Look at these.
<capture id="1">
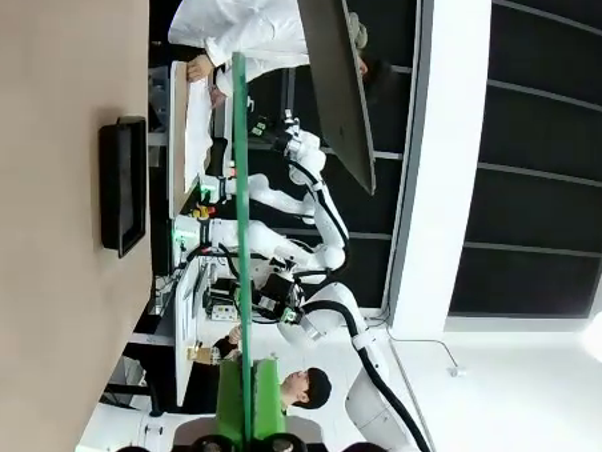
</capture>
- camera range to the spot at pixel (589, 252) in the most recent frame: 17.1 feet.
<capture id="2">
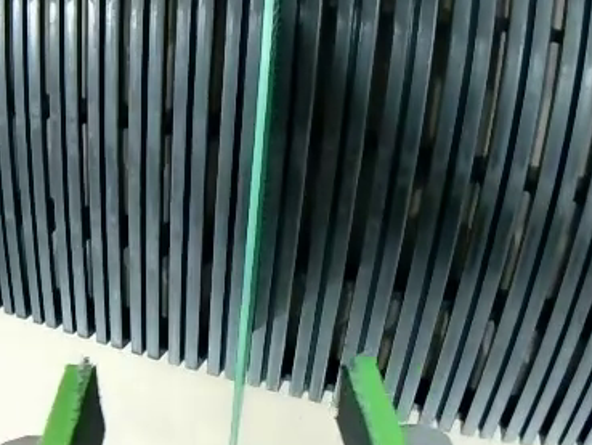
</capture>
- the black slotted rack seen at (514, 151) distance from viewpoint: 0.5 feet.
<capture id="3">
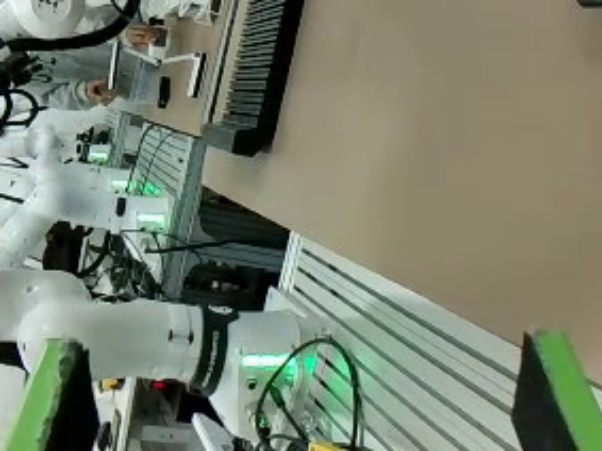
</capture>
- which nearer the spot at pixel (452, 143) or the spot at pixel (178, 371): The spot at pixel (452, 143).
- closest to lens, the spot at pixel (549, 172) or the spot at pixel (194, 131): The spot at pixel (549, 172).
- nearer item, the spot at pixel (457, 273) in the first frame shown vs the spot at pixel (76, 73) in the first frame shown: The spot at pixel (76, 73) in the first frame shown.
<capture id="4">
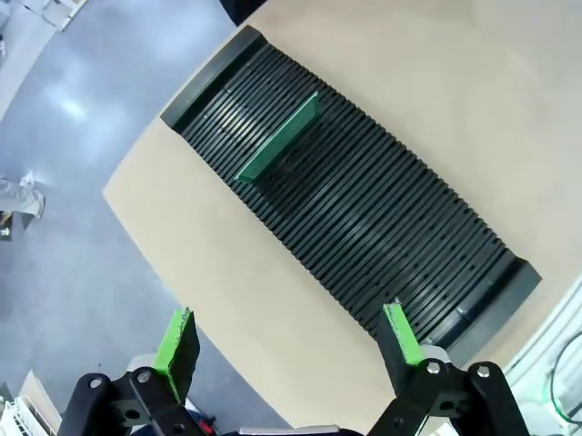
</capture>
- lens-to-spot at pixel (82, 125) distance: 6.0 feet.
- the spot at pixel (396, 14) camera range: 1.3 feet.
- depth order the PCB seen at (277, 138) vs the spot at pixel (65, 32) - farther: The spot at pixel (65, 32).
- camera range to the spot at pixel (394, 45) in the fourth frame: 1.3 feet.
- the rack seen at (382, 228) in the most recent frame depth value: 1.1 feet.
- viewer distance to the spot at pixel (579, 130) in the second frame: 0.5 feet.
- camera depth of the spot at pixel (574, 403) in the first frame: 13.1 feet.
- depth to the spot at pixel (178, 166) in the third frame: 7.4 feet.
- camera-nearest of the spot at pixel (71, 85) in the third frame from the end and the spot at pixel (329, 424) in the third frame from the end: The spot at pixel (71, 85) in the third frame from the end.
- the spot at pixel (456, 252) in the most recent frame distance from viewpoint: 1.1 feet.
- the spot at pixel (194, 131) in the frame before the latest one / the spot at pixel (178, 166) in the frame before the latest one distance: 0.6 feet.
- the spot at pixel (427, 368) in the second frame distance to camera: 0.6 feet.
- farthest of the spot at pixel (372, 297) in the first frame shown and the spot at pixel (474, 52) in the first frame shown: The spot at pixel (372, 297) in the first frame shown.
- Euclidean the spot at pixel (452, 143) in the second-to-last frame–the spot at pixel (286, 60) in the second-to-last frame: 1.4 feet.
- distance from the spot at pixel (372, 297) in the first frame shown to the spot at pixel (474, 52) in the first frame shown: 9.1 feet.
